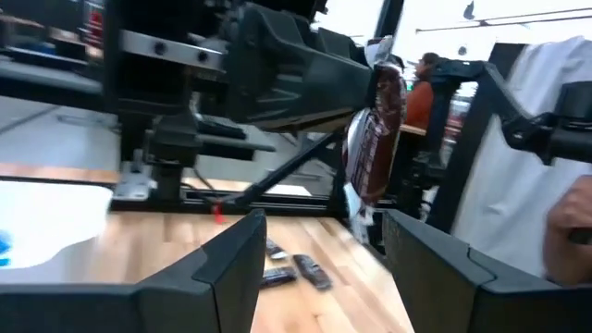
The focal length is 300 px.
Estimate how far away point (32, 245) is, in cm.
36.8
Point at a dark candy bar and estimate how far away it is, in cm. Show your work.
Pixel: (313, 273)
Edge pixels: (295, 255), (329, 289)
Size in the image = sqrt((329 - 295)^2 + (289 - 255)^2) = 48 px
True size: about 7.5 cm
Distance = focal length * true size / size in the image = 300 * 7.5 / 48 = 46.9 cm
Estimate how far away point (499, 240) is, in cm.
196.5
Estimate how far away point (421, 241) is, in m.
0.08
